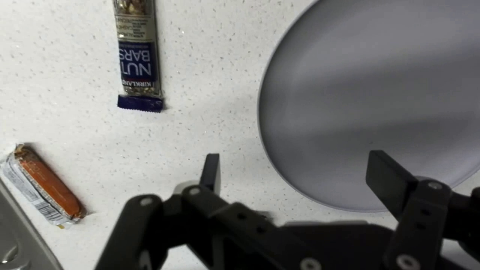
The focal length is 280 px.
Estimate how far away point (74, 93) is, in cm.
30.6
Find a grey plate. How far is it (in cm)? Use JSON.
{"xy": [338, 94], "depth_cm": 29.0}
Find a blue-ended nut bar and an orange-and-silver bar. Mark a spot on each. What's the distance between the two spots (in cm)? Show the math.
Blue-ended nut bar: at (136, 61), depth ≈ 27.1 cm
Orange-and-silver bar: at (52, 187), depth ≈ 34.7 cm
Difference across the image ≈ 19.3 cm
Depth difference = 34.7 − 27.1 = 7.6 cm
Straight-line distance = √(difference across the image² + depth difference²) = √(19.3² + 7.6²) = 20.7 cm
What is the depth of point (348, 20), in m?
0.260
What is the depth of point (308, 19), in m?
0.261
